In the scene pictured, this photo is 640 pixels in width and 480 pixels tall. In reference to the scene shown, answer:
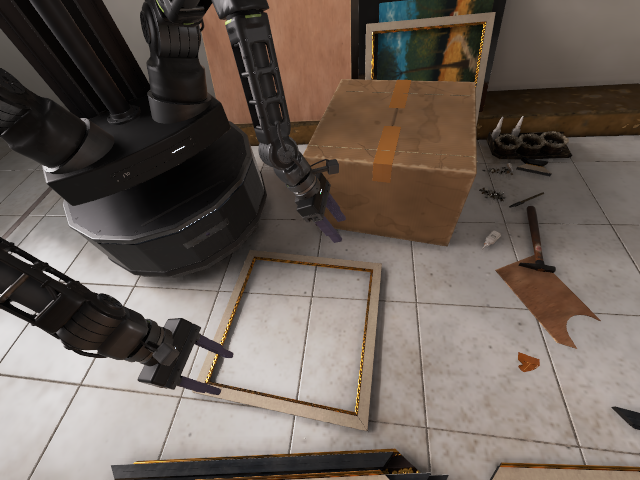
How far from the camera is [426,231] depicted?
35.08 inches

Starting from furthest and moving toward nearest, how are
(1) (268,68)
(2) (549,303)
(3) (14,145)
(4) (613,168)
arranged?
(4) (613,168)
(2) (549,303)
(3) (14,145)
(1) (268,68)

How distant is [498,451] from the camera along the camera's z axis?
610 millimetres

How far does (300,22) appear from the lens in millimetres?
1109

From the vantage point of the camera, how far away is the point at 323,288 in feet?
2.900

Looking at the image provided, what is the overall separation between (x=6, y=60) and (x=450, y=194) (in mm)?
2109

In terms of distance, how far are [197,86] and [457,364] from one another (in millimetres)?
956

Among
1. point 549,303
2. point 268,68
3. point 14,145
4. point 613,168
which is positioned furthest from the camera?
point 613,168

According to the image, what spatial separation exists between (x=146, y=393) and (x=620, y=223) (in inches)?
57.39

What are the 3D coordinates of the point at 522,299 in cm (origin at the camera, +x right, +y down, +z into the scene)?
(54.9, 16.1, 79.1)

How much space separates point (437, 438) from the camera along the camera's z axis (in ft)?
2.081

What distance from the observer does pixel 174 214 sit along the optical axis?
0.790m

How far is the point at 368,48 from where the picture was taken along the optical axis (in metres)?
1.104

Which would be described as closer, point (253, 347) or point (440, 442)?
point (440, 442)

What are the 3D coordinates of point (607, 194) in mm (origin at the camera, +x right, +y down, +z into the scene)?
(957, -151, 972)

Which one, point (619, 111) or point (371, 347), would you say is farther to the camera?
point (619, 111)

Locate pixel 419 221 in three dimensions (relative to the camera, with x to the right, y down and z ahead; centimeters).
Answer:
(29.5, -5.5, 86.6)

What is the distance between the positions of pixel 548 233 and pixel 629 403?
1.532 feet

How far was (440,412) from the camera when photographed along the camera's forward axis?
2.172 feet

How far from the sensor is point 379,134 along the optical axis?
2.677 feet

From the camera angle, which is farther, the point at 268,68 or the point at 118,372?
the point at 118,372

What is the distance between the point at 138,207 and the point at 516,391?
1.069m

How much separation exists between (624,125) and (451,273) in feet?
3.174
